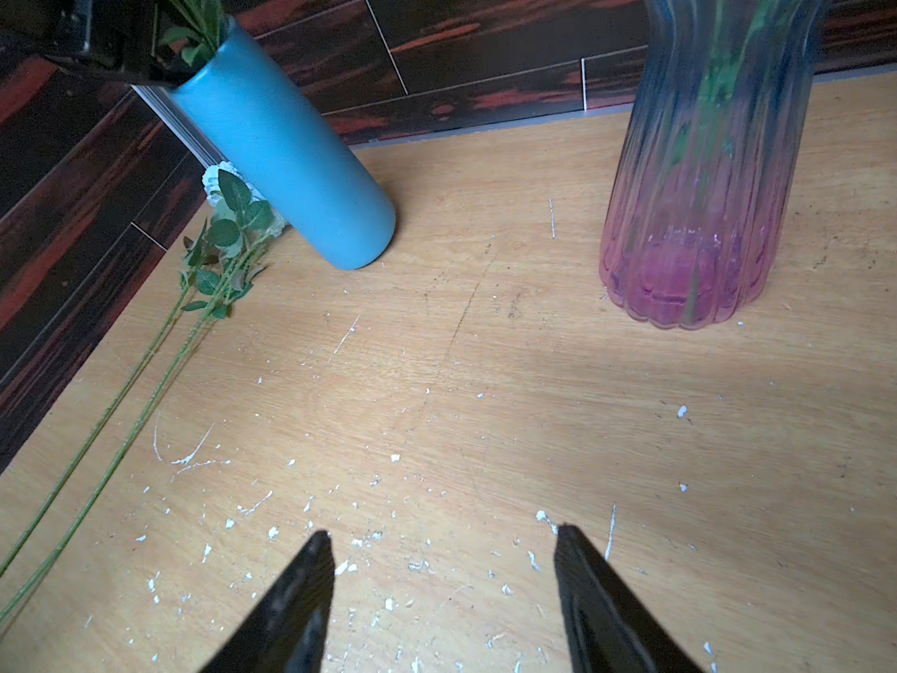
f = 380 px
gripper opening for the blue vase at pixel (x=240, y=99): 85 millimetres
greater camera distance (the long green stem at pixel (x=150, y=351), the blue vase at pixel (x=240, y=99)): The long green stem
